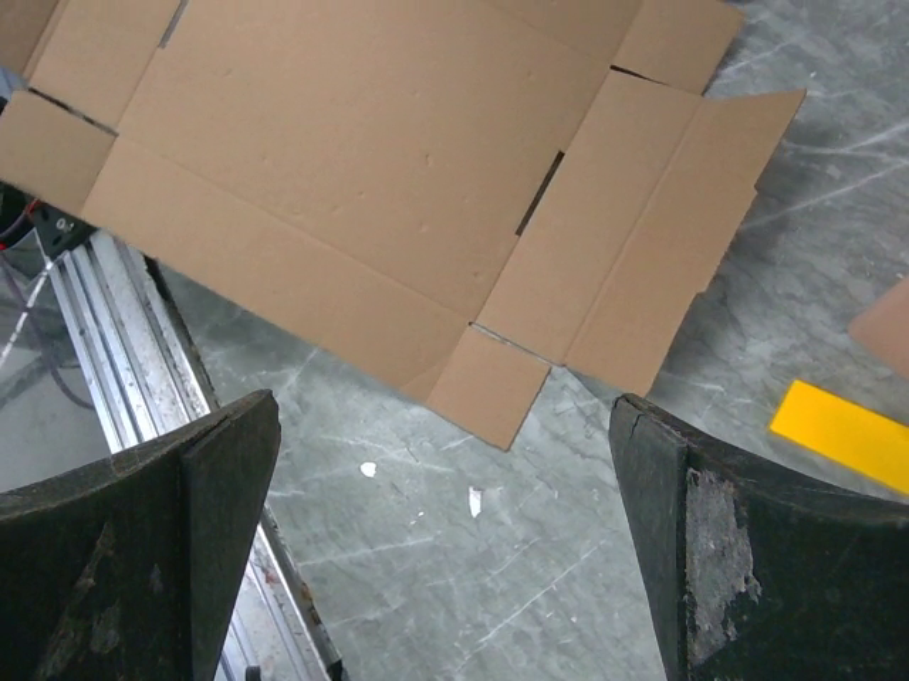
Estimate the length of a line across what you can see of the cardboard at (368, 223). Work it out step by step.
Physical size ≈ 36.2 cm
Edges: (93, 223), (737, 223)
Size in the image = 737 − 93 = 644 px
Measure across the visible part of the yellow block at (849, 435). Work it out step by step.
Physical size ≈ 2.8 cm
Edges: (838, 461), (863, 407)
Size in the image = √((863 − 838)² + (461 − 407)²) = 60 px
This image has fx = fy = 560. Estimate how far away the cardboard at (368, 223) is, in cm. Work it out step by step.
Depth = focal length × physical size ÷ size in the image = 560 × 36.2 ÷ 644 = 31.5 cm
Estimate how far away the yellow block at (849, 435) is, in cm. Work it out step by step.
Depth = focal length × physical size ÷ size in the image = 560 × 2.8 ÷ 60 = 26.1 cm
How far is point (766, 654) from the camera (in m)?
0.07
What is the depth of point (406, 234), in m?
0.34
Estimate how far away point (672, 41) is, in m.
0.34
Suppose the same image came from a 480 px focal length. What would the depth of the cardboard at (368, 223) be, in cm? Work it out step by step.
Depth = focal length × physical size ÷ size in the image = 480 × 36.2 ÷ 644 = 27.0 cm
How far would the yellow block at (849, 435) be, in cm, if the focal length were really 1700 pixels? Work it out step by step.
Depth = focal length × physical size ÷ size in the image = 1700 × 2.8 ÷ 60 = 79.3 cm
